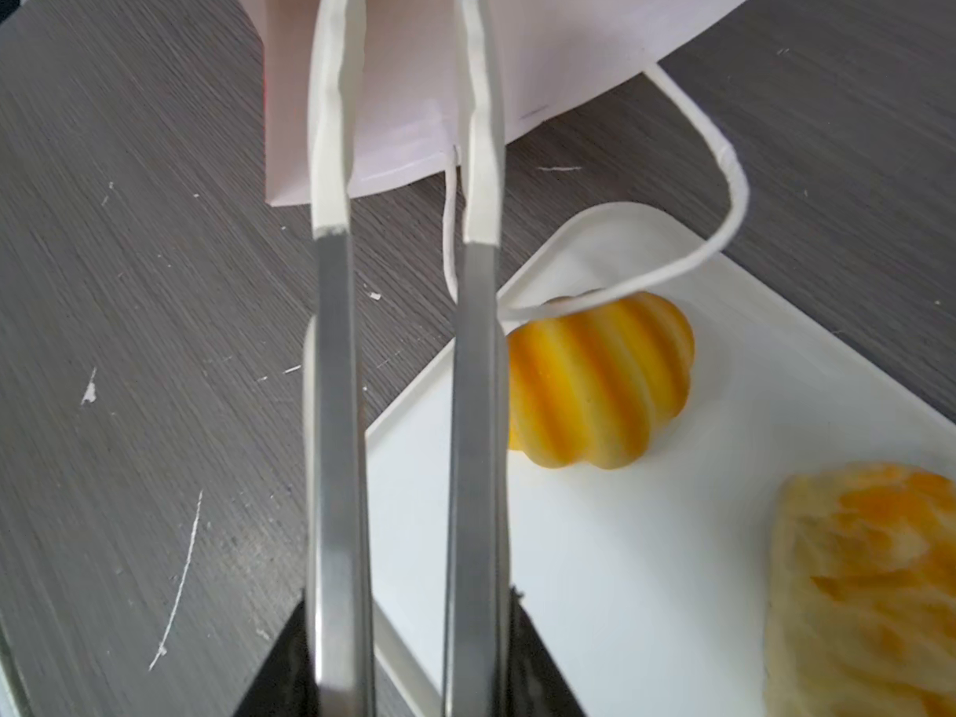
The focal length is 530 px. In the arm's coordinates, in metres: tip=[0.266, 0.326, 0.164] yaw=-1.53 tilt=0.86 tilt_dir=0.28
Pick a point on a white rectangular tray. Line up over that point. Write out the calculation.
White rectangular tray: at (640, 548)
Going straight down, the gripper lands at: (495, 570)
Offset right in the picture ≈ 0.060 m
Offset up in the picture ≈ 0.009 m
Picture right, in the arm's axes = (cos(yaw), sin(yaw)) = (cos(-1.53), sin(-1.53)) = (0.041, -0.999)
Picture up, in the arm's axes = (-sin(yaw), cos(yaw)) = (0.999, 0.041)
Move = offset right × picture right + offset up × picture up = 0.060 × (0.041, -0.999) + 0.009 × (0.999, 0.041) = (0.011, -0.060) m
New position = tip + move = (0.266, 0.326) + (0.011, -0.060) = (0.277, 0.266) m
Distance to move = √(0.011² + (-0.060)²) = 0.061 m
Lined up before the move (within 0.02 m)? 0.061 ≥ 0.02, so no
